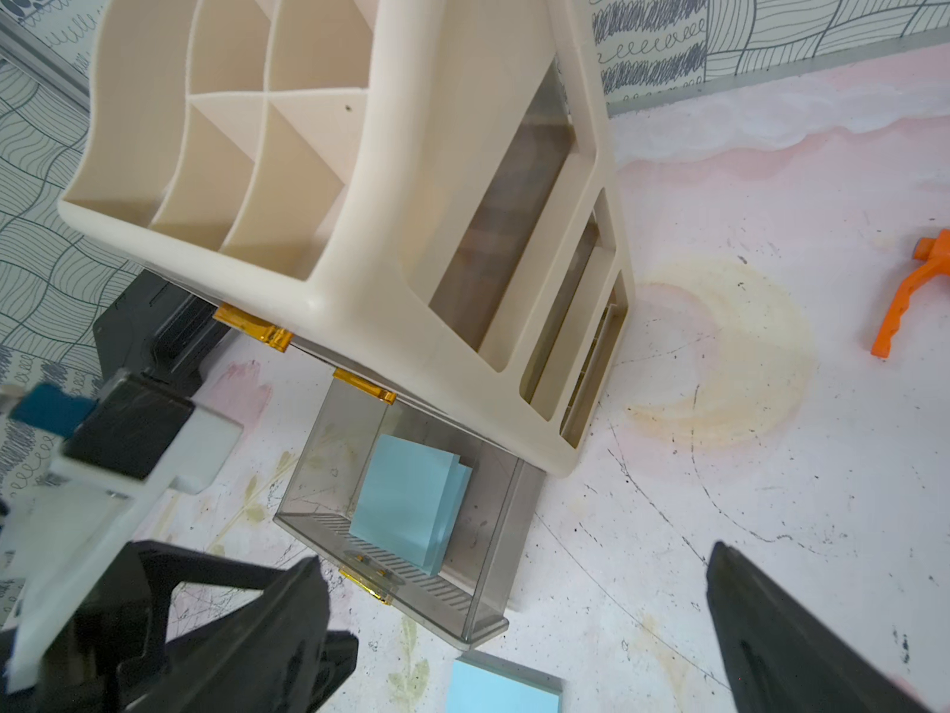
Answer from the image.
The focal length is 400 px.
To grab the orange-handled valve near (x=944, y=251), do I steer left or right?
right
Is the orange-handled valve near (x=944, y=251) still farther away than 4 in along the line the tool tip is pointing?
yes
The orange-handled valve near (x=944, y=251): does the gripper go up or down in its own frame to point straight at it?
up
